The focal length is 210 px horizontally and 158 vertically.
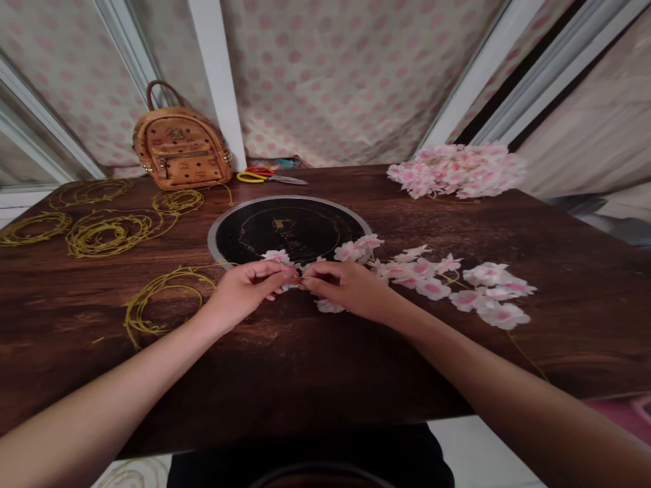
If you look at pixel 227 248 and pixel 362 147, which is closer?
pixel 227 248

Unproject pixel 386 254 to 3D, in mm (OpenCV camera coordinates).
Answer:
(101, 25, 406)

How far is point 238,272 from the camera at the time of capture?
9.61 inches

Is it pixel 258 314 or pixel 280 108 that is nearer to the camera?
pixel 258 314

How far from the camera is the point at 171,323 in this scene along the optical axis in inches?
9.58

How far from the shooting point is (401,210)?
518 millimetres

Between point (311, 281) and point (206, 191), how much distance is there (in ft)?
1.43

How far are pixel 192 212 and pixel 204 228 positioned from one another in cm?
7.7

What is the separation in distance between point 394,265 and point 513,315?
0.13m

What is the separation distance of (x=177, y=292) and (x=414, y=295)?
0.35 metres

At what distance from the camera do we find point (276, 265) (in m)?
0.28

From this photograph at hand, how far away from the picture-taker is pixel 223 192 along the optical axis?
0.50 meters

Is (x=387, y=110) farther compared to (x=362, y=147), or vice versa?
(x=362, y=147)

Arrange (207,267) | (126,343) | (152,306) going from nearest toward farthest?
(126,343), (152,306), (207,267)

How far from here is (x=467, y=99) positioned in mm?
645

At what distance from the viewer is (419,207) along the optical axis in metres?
0.54

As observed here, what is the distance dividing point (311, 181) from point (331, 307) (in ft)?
1.49

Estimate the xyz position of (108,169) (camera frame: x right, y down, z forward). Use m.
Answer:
(-0.725, -0.333, 0.560)

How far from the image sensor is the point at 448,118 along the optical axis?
681mm

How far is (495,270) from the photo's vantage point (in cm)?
35.8

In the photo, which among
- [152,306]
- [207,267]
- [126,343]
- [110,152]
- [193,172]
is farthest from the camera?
[110,152]

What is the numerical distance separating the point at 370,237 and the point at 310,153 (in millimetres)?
565

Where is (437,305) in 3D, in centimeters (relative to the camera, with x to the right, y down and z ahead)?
(15.0, 11.5, 34.3)
